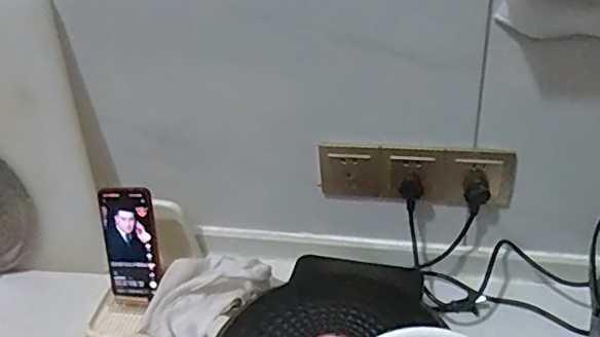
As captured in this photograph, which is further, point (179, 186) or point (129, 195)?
point (179, 186)

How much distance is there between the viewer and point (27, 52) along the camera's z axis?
2.745 feet

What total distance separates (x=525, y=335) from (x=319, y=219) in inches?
15.40

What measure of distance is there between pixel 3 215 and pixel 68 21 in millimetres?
340

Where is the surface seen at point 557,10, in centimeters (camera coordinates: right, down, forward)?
(27.9, -17.1, 63.1)

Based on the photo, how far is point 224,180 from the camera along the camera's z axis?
3.364 feet

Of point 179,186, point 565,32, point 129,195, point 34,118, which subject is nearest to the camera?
point 565,32

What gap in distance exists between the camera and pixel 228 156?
101.6 centimetres

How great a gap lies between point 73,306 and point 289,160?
43.2 centimetres

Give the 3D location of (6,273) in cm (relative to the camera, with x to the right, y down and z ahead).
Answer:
(-47.9, 17.2, 95.0)

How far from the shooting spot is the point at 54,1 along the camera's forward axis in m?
0.785

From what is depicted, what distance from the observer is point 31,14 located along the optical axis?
31.45 inches

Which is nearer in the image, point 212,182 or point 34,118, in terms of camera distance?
point 34,118

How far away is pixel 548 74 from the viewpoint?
695 mm

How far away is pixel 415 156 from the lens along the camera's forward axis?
31.10 inches

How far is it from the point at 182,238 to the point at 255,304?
9.34 inches

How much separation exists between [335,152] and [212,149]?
28.4cm

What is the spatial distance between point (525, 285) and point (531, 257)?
1.85 inches

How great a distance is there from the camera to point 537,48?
675 millimetres

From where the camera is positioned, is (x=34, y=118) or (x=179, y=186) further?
(x=179, y=186)

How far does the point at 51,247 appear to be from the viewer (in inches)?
38.04

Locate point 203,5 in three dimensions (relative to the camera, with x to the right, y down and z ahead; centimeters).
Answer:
(-14.7, -24.9, 88.8)

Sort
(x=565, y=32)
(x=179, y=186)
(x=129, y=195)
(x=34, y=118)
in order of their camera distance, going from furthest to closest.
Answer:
(x=179, y=186) → (x=34, y=118) → (x=129, y=195) → (x=565, y=32)
